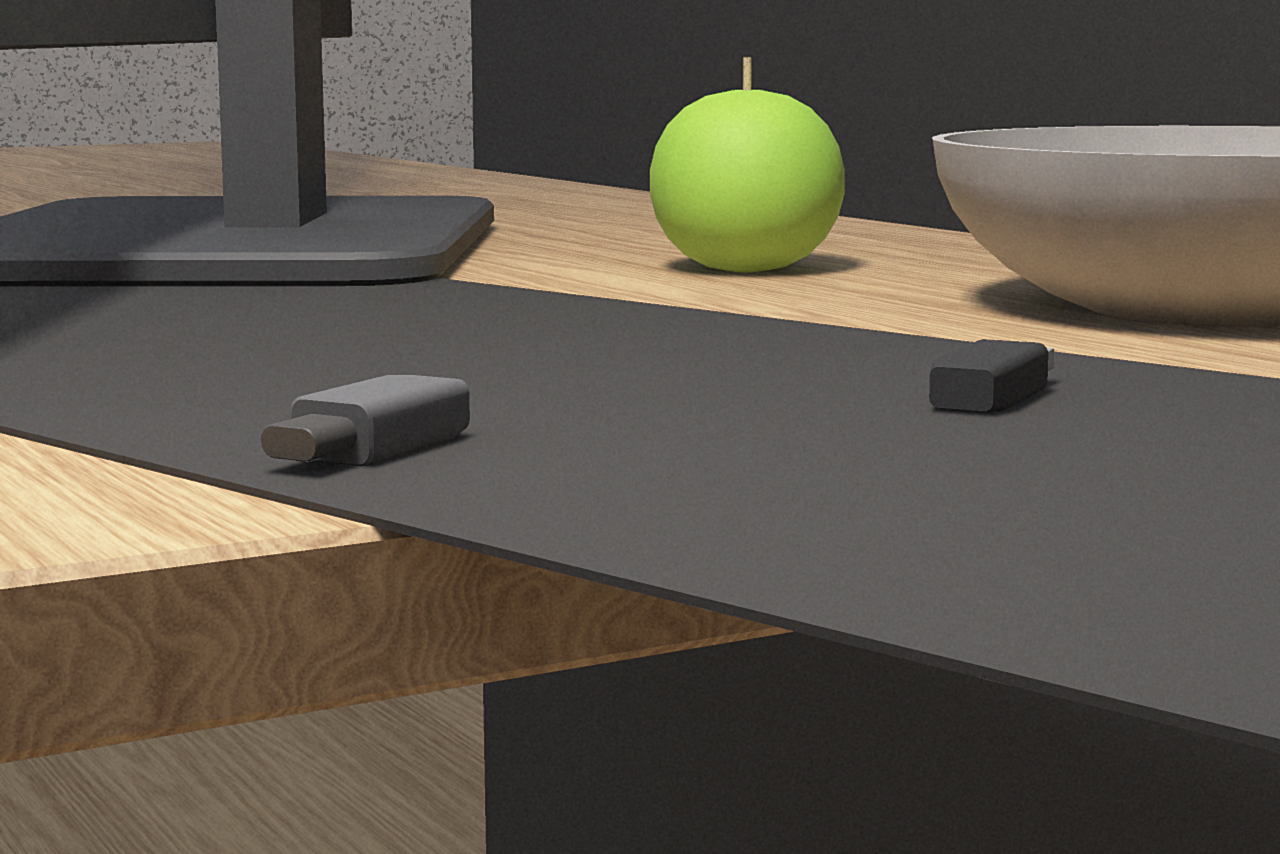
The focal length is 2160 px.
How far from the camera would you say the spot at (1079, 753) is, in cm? Roughly 104.7 centimeters
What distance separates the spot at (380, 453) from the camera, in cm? Roughly 37.5 centimeters
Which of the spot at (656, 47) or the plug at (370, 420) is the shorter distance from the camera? The plug at (370, 420)
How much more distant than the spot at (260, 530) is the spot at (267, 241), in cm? Roughly 33.2 centimeters
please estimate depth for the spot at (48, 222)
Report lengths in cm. Roughly 73.4 centimeters
